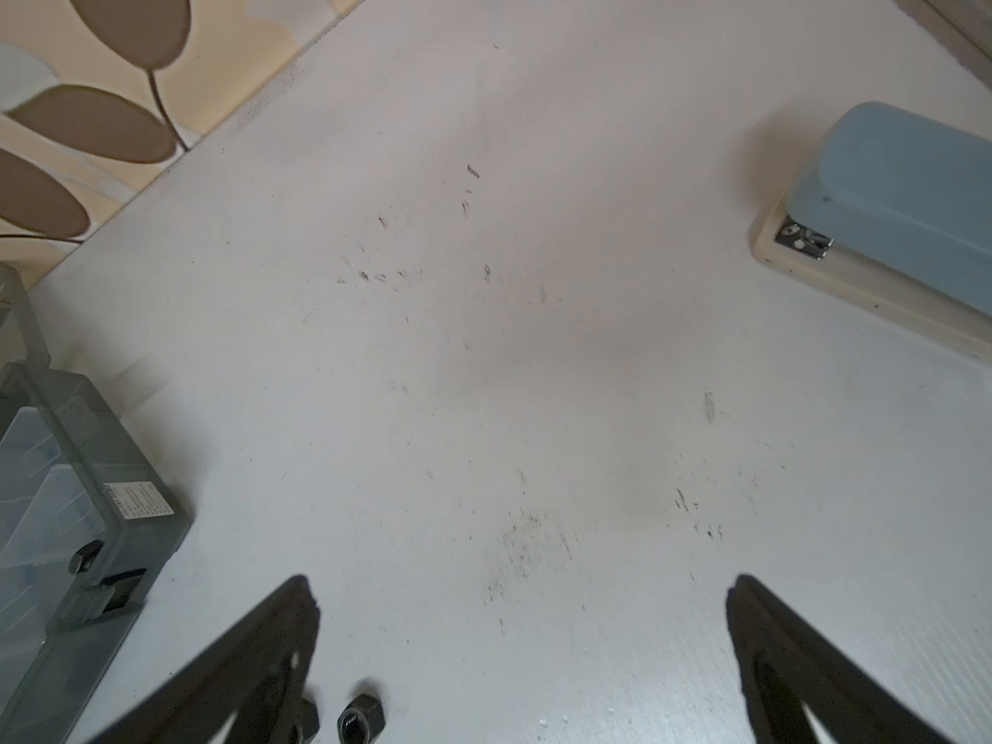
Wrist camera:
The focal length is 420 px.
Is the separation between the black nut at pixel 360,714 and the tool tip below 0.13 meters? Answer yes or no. No
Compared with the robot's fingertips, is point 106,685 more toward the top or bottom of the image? Bottom
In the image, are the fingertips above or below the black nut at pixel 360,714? Above
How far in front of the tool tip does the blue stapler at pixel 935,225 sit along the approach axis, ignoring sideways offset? Approximately 0.074 meters
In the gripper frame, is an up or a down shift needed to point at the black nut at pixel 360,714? Down
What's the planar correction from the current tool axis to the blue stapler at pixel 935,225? Right by 0.131 meters / up by 0.066 meters
